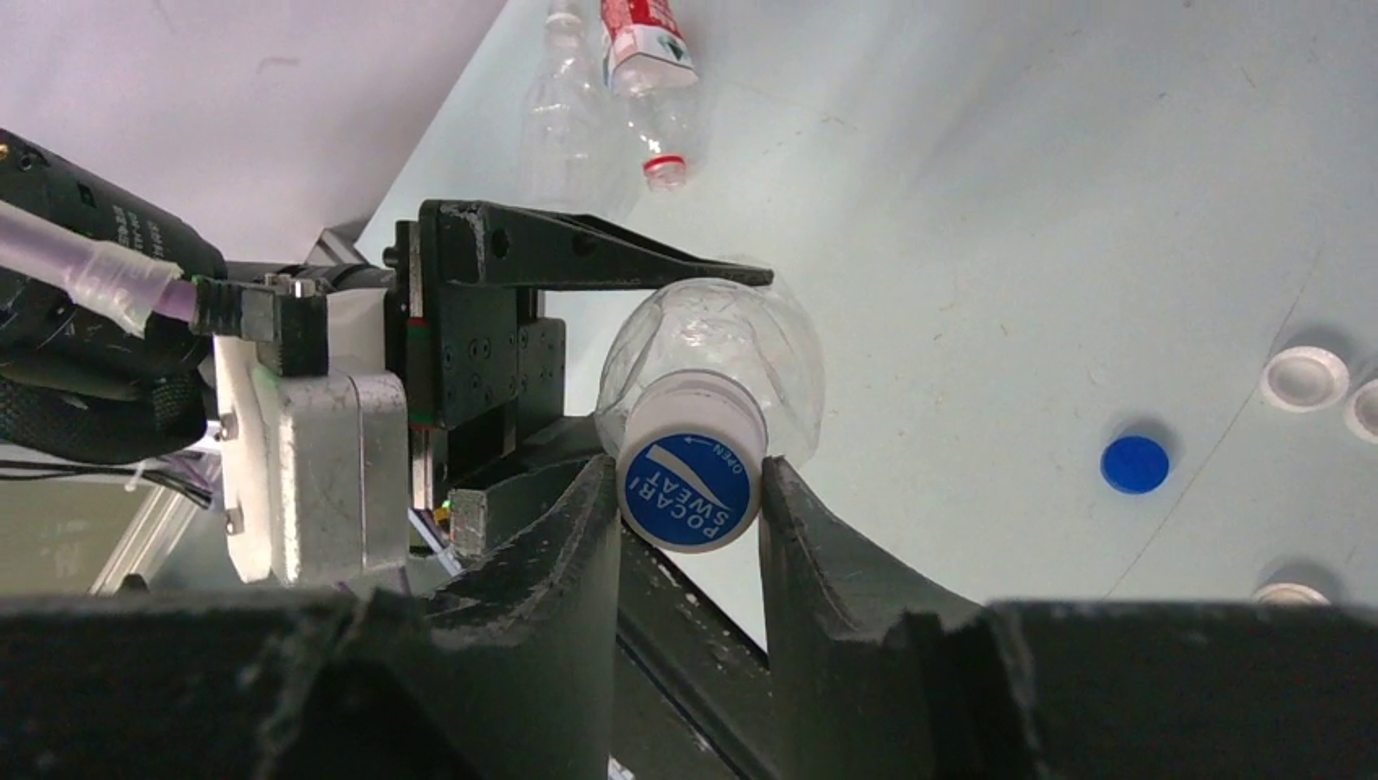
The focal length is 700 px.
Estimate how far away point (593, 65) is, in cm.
55.1
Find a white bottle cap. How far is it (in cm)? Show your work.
Pixel: (691, 459)
Edges: (680, 551), (702, 371)
Size in the image = √((702 − 680)² + (551 − 371)²) = 181 px
True size ≈ 3.7 cm
Depth = focal length × true size ÷ size in the image = 700 × 3.7 ÷ 181 = 14.3 cm
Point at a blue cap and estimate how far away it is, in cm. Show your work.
Pixel: (1136, 463)
Edges: (1135, 436), (1135, 493)
Size in the image = 493 − 436 = 57 px
True size ≈ 2.9 cm
Depth = focal length × true size ÷ size in the image = 700 × 2.9 ÷ 57 = 35.6 cm
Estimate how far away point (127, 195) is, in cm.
18.3
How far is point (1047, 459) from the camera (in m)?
0.385
